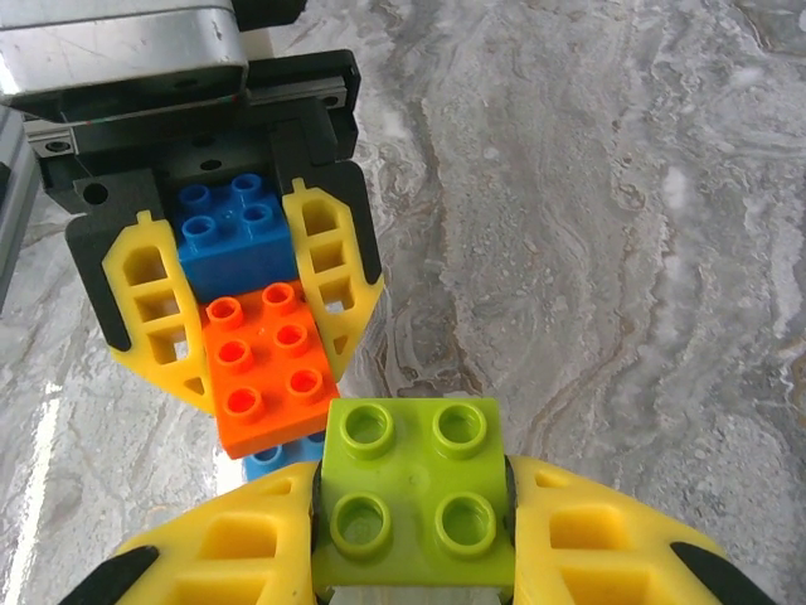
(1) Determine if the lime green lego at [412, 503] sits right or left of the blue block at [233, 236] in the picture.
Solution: right
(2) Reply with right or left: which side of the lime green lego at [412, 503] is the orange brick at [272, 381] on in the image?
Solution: left
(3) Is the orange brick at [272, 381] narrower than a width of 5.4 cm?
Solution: yes
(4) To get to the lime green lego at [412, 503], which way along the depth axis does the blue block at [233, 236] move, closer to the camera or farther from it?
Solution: closer
